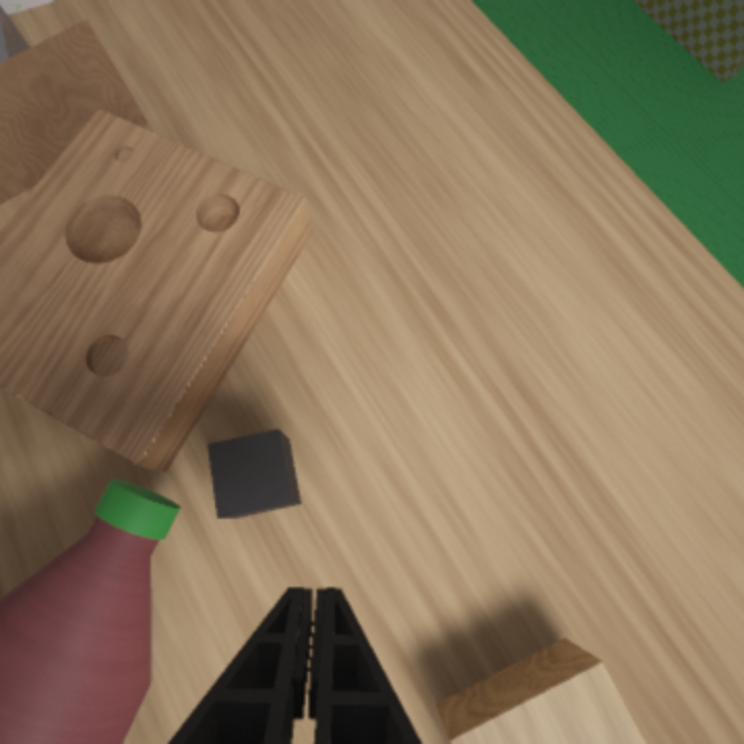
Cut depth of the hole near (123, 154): 0.3 centimetres
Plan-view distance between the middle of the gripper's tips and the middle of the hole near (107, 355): 13.8 centimetres
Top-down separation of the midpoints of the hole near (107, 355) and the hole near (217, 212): 8.6 centimetres
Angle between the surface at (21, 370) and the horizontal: 0°
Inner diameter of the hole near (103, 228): 3.8 centimetres
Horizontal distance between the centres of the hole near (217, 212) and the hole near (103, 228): 5.7 centimetres
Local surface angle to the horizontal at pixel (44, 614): 28°
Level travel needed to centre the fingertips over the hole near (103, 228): 19.3 centimetres
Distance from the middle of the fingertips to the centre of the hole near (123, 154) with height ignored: 22.8 centimetres
